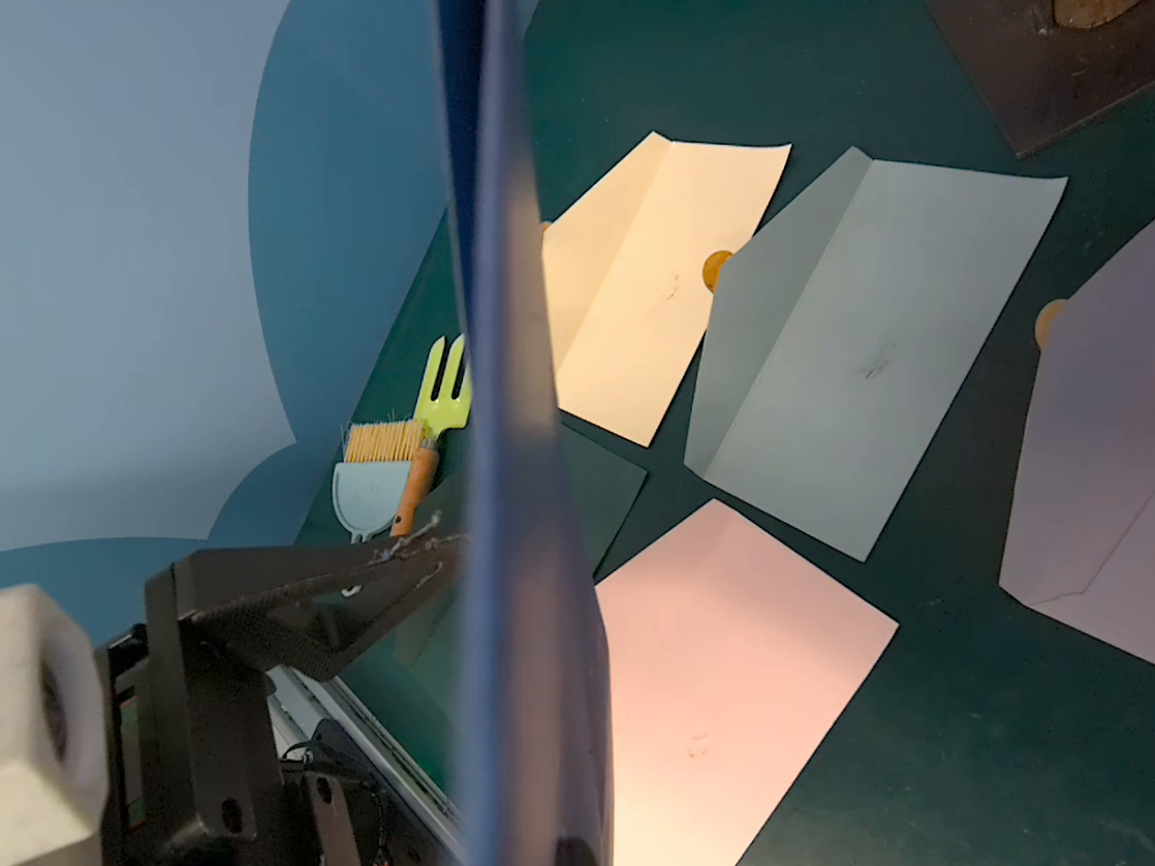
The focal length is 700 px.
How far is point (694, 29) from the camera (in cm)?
58.6
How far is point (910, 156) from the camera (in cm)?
43.5
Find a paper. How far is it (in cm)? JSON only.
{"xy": [861, 295], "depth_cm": 42.8}
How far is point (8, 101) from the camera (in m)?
0.527
